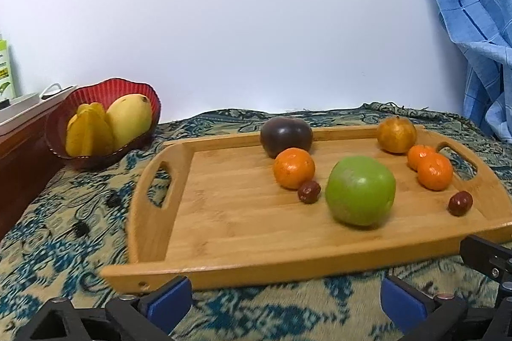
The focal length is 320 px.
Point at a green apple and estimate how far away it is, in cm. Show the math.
Position in the image: (361, 186)
Opposite edges: (351, 224), (370, 157)
Apparent size = √((370 − 351)² + (224 − 157)²) = 70 px
Physical size ≈ 5.6 cm
Distance from the camera = focal length × physical size / apparent size = 320 × 5.6 / 70 = 25.6 cm
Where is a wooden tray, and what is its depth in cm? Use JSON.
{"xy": [224, 226], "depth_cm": 27.7}
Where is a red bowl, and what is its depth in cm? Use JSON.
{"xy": [104, 92], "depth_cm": 53.4}
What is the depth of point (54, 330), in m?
0.073
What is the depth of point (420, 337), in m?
0.071
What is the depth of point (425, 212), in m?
0.286
